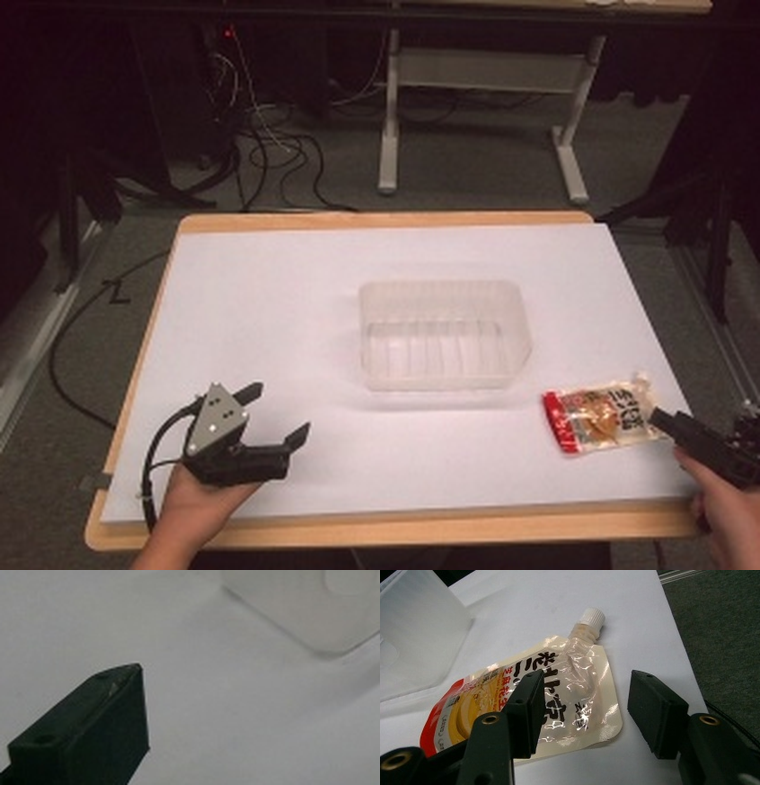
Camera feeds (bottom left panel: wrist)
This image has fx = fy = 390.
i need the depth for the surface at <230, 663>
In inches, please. Depth: 9.9 in.
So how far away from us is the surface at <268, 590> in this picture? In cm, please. Somewhere near 25.6 cm.
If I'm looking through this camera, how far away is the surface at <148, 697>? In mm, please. The depth is 239 mm.
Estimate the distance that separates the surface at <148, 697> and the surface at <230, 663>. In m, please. I'd say 0.055 m.
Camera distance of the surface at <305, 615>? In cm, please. That's 23.5 cm.
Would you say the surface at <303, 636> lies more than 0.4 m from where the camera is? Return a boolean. False
